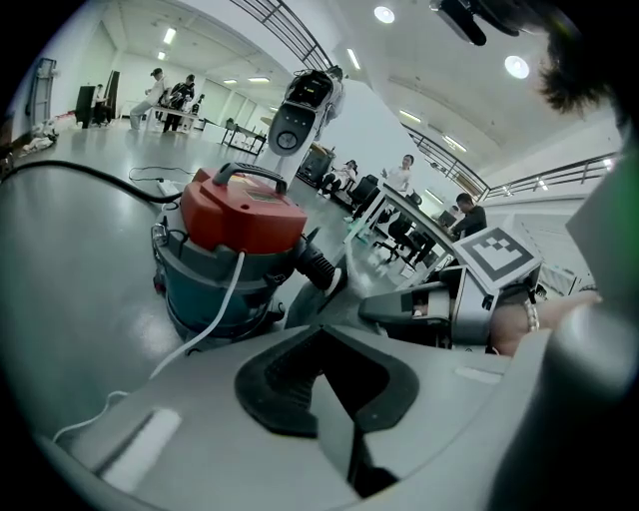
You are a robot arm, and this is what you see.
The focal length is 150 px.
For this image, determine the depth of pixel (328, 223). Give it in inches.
78 in
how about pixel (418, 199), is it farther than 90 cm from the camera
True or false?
true
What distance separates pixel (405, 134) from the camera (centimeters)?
302 cm
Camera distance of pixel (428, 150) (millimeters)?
3894 mm
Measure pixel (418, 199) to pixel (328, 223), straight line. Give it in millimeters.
1671 mm
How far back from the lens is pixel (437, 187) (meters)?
3.73 m
